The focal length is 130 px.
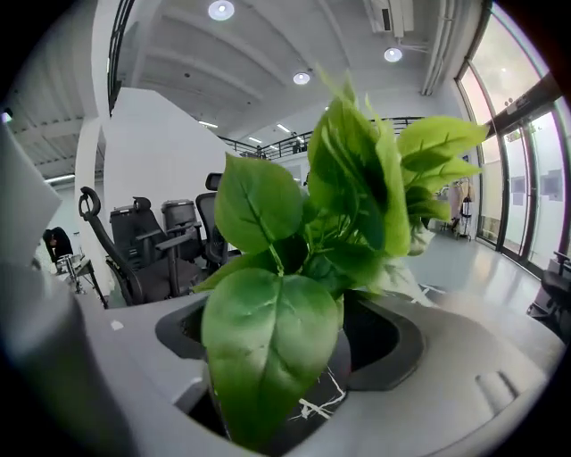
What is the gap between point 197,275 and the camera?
0.918 meters

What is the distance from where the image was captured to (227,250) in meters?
1.150

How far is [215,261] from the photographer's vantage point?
1.131m

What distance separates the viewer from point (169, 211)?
5.823 feet

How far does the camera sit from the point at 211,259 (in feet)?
3.682
